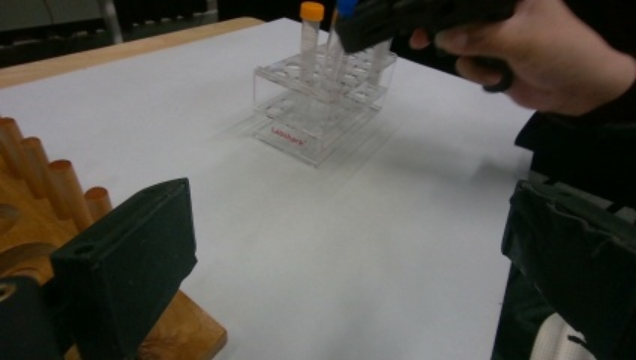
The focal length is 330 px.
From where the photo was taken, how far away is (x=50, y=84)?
35.7 cm

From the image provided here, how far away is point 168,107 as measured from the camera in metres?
0.36

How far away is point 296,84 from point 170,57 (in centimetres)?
27.0

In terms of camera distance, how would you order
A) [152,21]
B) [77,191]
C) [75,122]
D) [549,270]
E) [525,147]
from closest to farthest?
[549,270]
[77,191]
[75,122]
[525,147]
[152,21]

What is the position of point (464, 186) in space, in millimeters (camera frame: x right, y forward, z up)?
(144, 320, -6)

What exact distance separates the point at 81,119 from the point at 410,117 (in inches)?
14.39

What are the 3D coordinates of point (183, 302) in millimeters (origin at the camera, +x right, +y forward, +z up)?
(-75, 181, -68)

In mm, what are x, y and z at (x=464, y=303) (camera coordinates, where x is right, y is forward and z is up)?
(99, 220, -84)

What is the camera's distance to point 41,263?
0.12m

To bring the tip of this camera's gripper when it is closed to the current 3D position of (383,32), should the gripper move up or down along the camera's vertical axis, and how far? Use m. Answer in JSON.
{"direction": "up", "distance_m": 0.114}

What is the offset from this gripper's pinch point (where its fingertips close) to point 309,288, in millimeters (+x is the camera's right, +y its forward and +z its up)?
(-15, 102, -64)

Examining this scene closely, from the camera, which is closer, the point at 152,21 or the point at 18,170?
the point at 18,170

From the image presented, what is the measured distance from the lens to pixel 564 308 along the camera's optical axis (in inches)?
2.81

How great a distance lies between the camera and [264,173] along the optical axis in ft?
0.98

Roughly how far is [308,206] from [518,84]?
19.4cm

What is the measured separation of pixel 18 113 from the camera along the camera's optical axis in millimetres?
312

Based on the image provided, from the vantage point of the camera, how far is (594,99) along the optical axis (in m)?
0.24

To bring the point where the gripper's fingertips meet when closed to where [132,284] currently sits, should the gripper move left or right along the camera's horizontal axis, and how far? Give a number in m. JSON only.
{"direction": "left", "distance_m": 0.046}

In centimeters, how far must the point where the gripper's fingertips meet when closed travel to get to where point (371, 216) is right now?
16.5

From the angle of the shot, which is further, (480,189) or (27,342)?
(480,189)

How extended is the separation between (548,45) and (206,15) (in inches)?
107.34

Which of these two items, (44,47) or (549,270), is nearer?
(549,270)

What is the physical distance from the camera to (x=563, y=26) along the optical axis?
0.22 meters

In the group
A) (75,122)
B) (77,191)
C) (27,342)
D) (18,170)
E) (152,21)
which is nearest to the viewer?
(27,342)

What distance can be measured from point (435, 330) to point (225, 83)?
0.36m

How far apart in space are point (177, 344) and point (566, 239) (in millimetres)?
172

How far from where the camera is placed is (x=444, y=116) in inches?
16.98
